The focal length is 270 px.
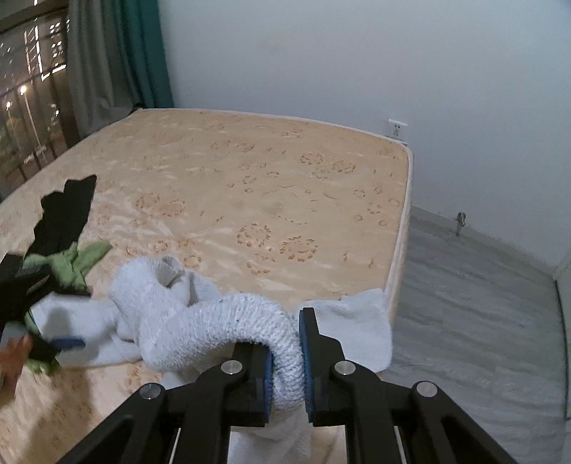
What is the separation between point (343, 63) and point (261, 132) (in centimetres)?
45.5

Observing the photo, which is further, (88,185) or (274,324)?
(88,185)

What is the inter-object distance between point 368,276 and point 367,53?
88.2 centimetres

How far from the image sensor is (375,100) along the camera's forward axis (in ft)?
3.002

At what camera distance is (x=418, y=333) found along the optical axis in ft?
2.601

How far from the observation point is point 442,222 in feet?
3.709

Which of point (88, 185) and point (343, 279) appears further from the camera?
point (88, 185)

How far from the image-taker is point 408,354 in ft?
2.446

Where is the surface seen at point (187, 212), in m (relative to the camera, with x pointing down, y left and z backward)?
(-0.077, 0.226, -0.553)

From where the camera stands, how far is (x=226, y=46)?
38.97 inches

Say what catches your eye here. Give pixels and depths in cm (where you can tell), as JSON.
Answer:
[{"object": "black garment", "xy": [68, 211], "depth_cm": 55.9}, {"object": "mattress", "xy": [250, 186], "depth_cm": 62.3}, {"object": "curtain", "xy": [118, 54], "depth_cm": 90.0}, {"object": "green garment", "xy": [82, 262], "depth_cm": 42.6}, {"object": "white garment", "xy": [200, 321]}, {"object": "wall", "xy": [357, 54], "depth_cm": 80.7}]

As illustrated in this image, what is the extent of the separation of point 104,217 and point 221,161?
1.186 ft

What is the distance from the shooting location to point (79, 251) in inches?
17.49

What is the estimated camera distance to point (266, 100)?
113.6 cm

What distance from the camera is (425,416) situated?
1.80 inches

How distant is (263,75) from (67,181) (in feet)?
3.086

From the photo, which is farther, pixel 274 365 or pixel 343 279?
pixel 343 279

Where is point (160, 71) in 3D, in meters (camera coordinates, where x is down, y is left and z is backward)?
(-1.004, 0.740, -1.137)
